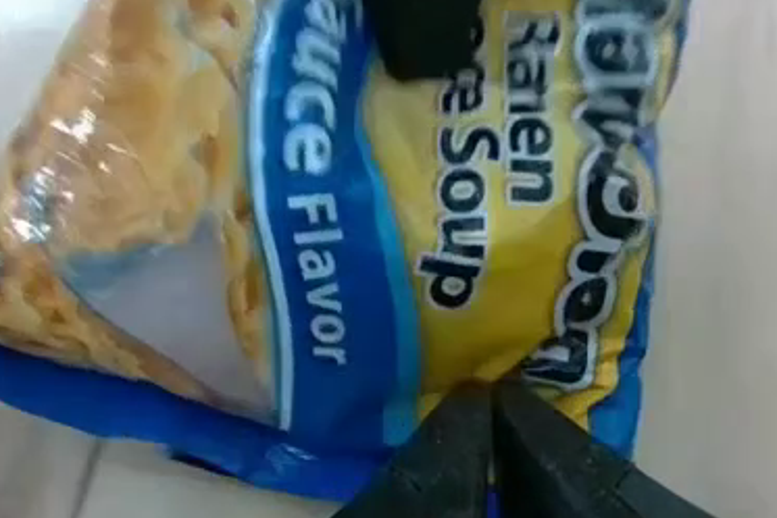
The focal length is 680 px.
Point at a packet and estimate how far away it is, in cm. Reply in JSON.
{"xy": [292, 240], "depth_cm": 8.9}
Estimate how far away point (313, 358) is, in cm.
9.6
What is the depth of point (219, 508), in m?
0.12
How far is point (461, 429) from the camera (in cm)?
8.5
